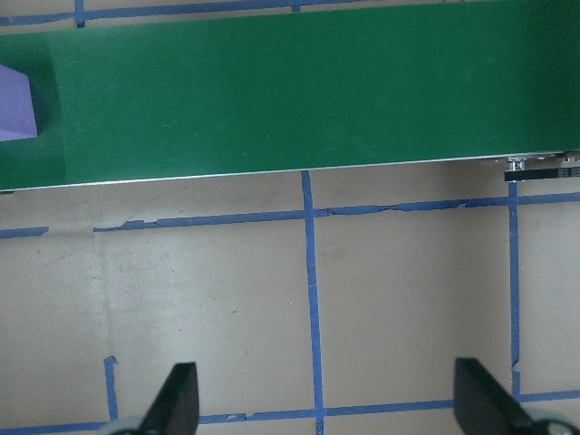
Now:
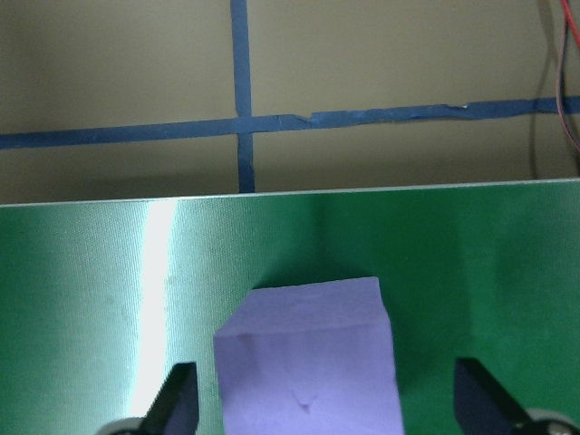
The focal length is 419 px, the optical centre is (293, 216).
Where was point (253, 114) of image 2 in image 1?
out of view
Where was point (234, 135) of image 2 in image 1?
[289, 8]
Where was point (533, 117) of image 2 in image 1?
out of view
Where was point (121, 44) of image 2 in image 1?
out of view
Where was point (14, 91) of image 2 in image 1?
out of view
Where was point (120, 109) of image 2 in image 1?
out of view
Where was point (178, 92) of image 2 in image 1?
out of view
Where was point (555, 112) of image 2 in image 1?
out of view
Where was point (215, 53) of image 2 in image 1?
out of view
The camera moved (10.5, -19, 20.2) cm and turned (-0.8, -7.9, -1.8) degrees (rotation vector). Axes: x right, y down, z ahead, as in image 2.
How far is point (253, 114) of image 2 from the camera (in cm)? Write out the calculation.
Match in image 1: out of view, so can't triangulate
Estimated depth ≈ 25.9 cm
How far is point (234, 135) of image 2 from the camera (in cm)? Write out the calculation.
Match in image 1: (289, 8)
Lens distortion: small
With the camera's turn undone = (289, 8) rotated by (0.8, 7.9, 1.8) degrees = (354, 0)
Parallax in y = 0 - 135 = -135 px
Pixels from centre = 0 - 216 = -216 px
Depth = (focal length · move down - pixels from centre · move ahead) / parallax = (419 · (-19) - (-216) · 20.2) / (-135) = (-7961 - (-4363.2)) / (-135) = -3597.8 / (-135) = 26.7 cm
